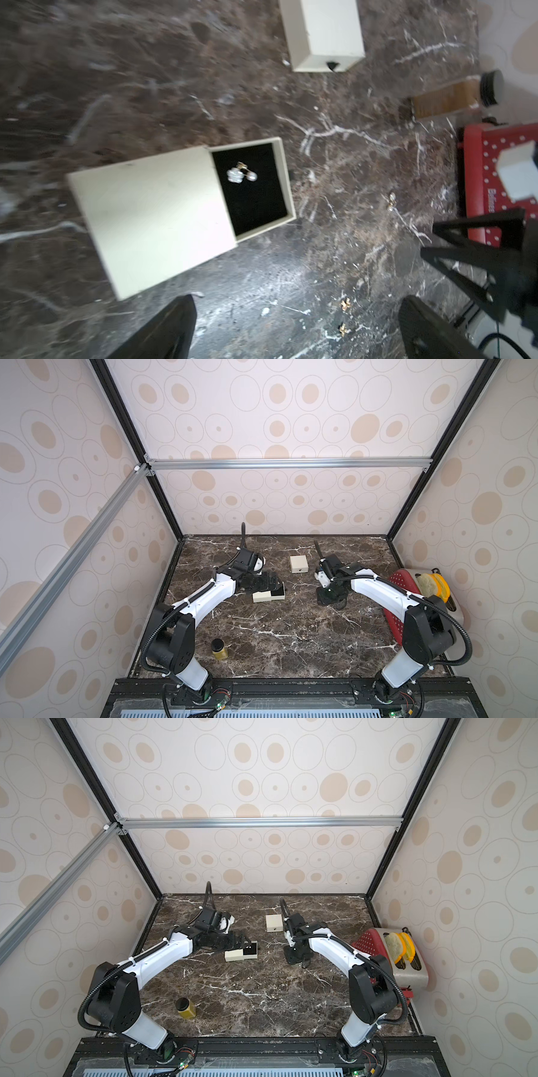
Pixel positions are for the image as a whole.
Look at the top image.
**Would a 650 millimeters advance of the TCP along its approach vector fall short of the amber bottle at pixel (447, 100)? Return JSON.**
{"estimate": false}

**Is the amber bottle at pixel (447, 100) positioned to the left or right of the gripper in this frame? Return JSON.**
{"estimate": "right"}

